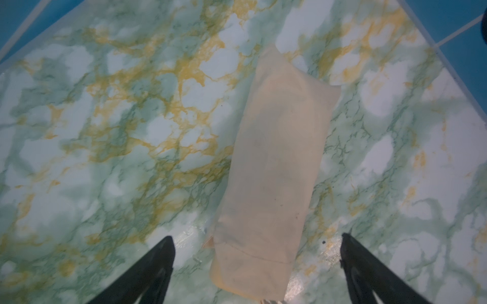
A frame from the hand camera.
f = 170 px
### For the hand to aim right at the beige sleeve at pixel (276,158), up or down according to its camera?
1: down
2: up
2

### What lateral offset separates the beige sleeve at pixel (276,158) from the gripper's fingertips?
Right 0.017 m

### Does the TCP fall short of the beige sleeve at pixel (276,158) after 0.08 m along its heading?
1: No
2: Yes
1

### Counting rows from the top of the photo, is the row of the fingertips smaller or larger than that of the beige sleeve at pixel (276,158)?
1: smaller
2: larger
2

